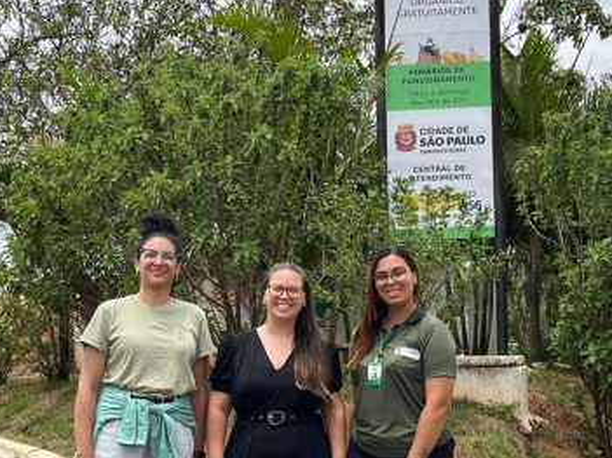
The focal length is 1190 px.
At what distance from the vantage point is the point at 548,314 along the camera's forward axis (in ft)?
37.7

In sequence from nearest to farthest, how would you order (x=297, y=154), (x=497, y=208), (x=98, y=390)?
(x=98, y=390)
(x=297, y=154)
(x=497, y=208)

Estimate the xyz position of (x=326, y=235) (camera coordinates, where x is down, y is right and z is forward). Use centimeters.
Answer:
(6, 17, 941)

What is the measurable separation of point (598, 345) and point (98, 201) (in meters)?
4.41

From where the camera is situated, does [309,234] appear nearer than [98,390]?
No

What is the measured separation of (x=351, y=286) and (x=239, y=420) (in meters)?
5.37

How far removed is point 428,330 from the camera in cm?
452

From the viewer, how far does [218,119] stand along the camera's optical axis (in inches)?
367

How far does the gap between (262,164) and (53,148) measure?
2455 millimetres

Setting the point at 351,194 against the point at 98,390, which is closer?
the point at 98,390

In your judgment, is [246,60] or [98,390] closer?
[98,390]

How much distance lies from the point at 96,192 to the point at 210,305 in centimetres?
138

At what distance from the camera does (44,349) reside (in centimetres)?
1387

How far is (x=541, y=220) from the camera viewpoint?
11630 millimetres

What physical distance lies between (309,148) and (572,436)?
4.00m

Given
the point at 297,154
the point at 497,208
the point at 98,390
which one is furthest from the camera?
the point at 497,208

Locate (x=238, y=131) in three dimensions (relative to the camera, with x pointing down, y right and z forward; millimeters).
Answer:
(-759, -524, 9394)

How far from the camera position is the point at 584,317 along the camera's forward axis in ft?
33.9

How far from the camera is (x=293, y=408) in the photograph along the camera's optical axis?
4541 mm

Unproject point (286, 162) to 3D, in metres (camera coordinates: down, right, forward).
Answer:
(-0.52, -0.15, 9.38)

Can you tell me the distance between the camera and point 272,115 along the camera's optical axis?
952 centimetres

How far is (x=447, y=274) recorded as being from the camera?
9906 millimetres

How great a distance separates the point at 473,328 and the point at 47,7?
26.4 feet
